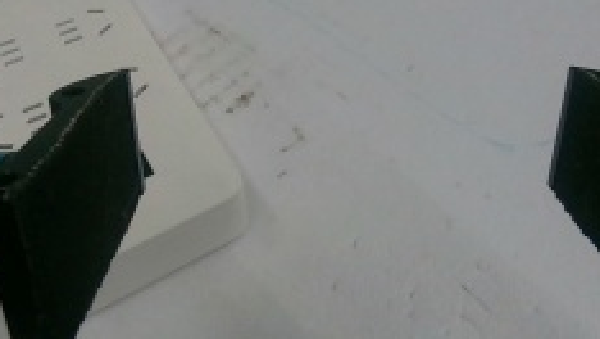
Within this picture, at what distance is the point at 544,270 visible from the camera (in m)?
0.212

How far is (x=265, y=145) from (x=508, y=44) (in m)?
0.139

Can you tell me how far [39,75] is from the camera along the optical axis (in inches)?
8.79

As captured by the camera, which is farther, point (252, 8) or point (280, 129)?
point (252, 8)

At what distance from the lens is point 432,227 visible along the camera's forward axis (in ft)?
0.726

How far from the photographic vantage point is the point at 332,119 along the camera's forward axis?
0.824 feet

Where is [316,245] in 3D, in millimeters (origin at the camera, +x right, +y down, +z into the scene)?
(6, 29, 216)

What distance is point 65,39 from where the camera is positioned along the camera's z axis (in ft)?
0.771

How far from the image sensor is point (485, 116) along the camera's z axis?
254 mm

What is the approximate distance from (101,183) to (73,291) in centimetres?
1.9

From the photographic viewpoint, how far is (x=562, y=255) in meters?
0.215

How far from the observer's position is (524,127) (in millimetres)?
251

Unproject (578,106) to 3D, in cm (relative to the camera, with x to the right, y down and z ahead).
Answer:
(5.1, -1.2, 10.1)

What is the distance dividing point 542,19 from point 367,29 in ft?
0.313

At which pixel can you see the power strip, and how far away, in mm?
[55,68], 226 mm

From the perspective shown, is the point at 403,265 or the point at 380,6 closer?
the point at 403,265

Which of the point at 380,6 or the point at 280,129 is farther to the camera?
the point at 380,6

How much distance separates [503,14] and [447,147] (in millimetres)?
101
